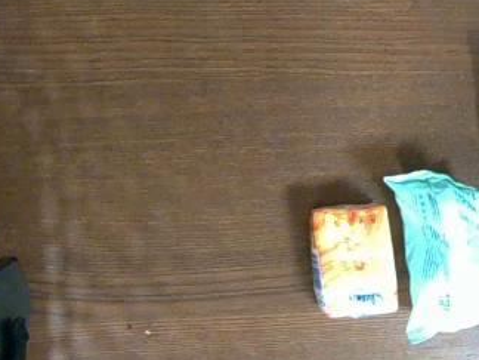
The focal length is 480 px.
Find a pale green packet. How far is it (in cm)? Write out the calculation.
Position in the image: (451, 243)
Opposite edges: (437, 174), (459, 330)
Span in the image = √((459 - 437)² + (330 - 174)²) = 158 px
Real span ≈ 11.1 cm
Distance from the camera = focal length × real span / span in the image = 480 × 11.1 / 158 = 33.7 cm
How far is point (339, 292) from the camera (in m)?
0.336
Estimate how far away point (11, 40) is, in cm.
35.8
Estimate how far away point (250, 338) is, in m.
0.353
